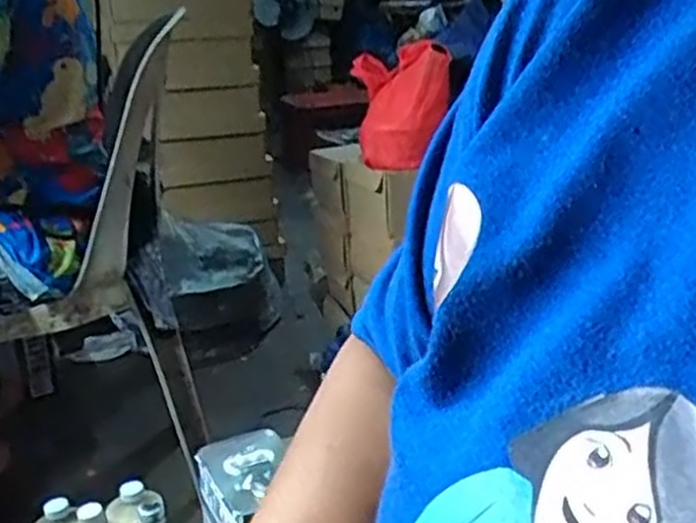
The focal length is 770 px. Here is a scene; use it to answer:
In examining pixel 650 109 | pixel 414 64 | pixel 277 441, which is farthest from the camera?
pixel 414 64

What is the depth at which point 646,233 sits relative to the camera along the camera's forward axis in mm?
184

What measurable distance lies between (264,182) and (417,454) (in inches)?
73.93

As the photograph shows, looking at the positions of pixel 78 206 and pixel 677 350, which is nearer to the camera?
pixel 677 350

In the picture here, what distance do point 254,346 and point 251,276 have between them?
0.162 metres

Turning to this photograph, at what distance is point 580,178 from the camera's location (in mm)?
194

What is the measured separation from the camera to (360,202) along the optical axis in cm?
130.6

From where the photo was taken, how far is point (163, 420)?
1.677 meters

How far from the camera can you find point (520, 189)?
0.209m

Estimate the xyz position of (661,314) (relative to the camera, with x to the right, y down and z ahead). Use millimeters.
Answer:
(70, 12, 173)

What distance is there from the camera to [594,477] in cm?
16.5

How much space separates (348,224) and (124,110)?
44.7cm

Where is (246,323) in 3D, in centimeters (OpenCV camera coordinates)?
(-23.5, 14.3, 176.9)

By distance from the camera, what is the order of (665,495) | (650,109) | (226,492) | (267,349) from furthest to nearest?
(267,349), (226,492), (650,109), (665,495)

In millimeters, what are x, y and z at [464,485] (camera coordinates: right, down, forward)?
(28, 53, 182)

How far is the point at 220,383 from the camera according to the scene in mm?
1631

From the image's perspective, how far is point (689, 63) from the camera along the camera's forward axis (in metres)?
0.181

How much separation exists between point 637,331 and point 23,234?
91.6cm

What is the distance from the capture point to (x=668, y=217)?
181 mm

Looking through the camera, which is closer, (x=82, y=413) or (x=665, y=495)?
(x=665, y=495)

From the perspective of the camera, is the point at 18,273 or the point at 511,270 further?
the point at 18,273

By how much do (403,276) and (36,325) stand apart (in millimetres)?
829

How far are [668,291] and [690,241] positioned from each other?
12 millimetres
